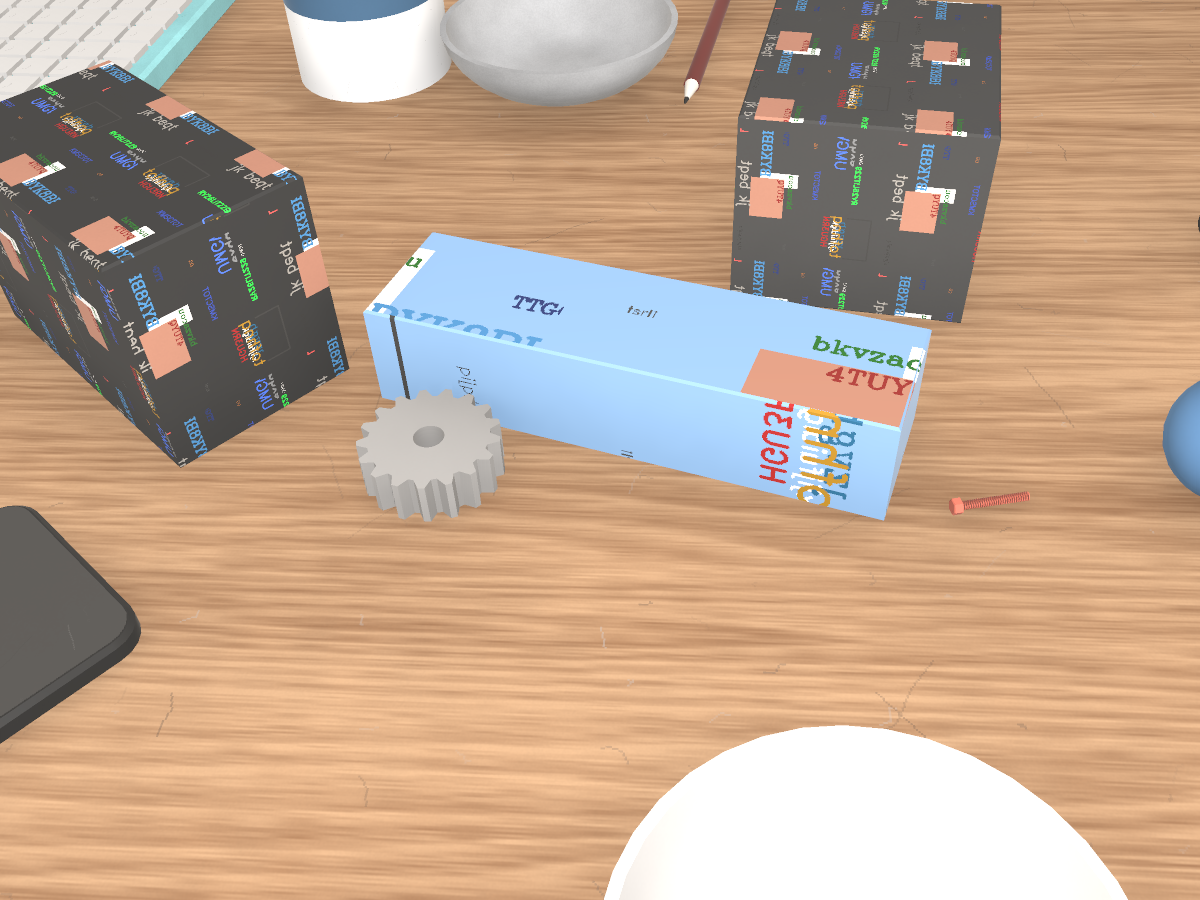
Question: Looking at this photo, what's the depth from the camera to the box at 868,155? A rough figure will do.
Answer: Around 0.39 m.

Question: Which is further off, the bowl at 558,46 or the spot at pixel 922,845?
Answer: The bowl at 558,46, it's more distant.

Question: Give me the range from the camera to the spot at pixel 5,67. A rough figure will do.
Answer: I'd estimate 0.57 m.

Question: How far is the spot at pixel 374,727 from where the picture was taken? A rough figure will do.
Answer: Roughly 0.31 m.

